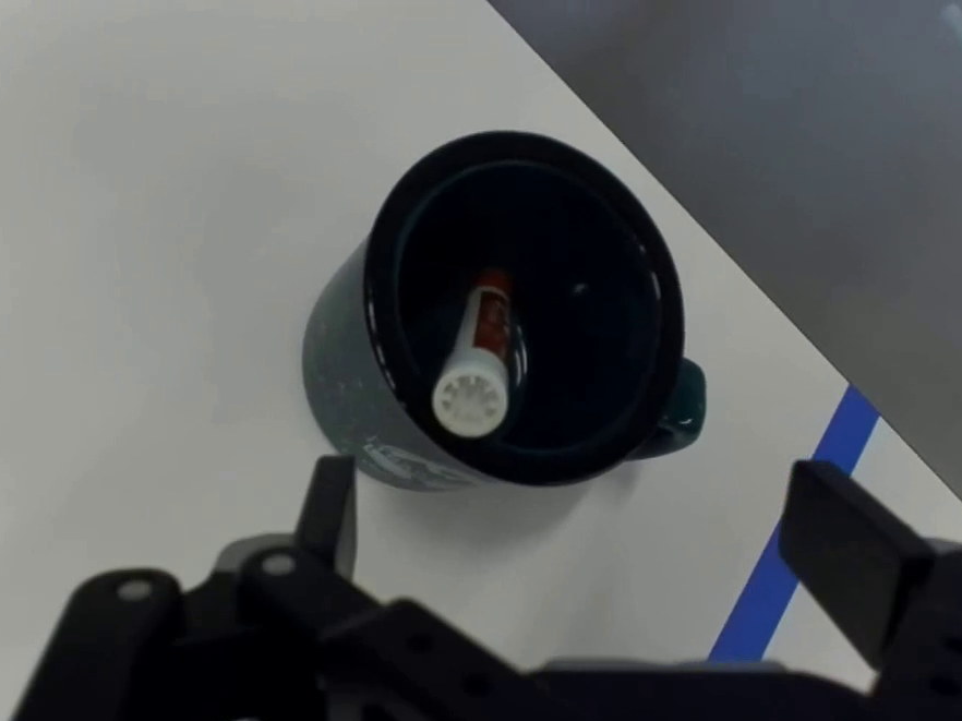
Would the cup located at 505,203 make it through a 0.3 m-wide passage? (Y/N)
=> Y
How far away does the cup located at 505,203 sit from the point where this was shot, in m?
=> It's 0.248 m away.
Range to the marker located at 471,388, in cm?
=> 19.7 cm from the camera.
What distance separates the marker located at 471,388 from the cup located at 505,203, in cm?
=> The distance is about 7.8 cm.
